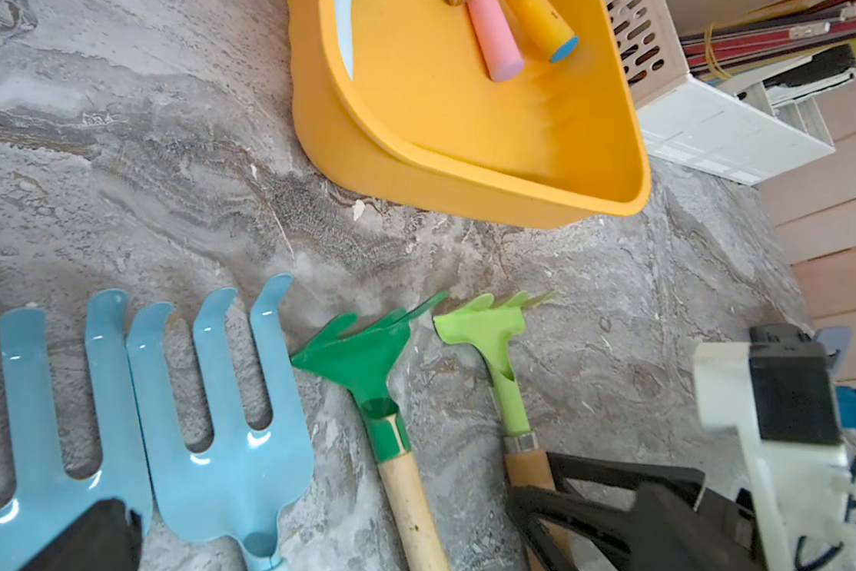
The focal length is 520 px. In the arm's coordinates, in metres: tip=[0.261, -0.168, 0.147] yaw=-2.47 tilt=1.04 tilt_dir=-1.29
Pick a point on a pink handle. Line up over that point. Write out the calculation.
Pink handle: at (492, 29)
Where the gripper would land: (195, 503)
Error right in the image ≈ 0.165 m
Error up in the image ≈ 0.288 m
Image right, in the arm's axes = (cos(yaw), sin(yaw)) = (cos(-2.47), sin(-2.47)) = (-0.783, -0.622)
Image up, in the arm's axes = (-sin(yaw), cos(yaw)) = (0.622, -0.783)
Move = error right × image right + error up × image up = 0.165 × (-0.783, -0.622) + 0.288 × (0.622, -0.783) = (0.050, -0.328) m
Target = tip + move = (0.261, -0.168) + (0.050, -0.328) = (0.311, -0.496) m
Length of the move = √(0.050² + (-0.328)²) = 0.332 m
Already lined up (within 0.02 m)? 0.332 ≥ 0.02, so no
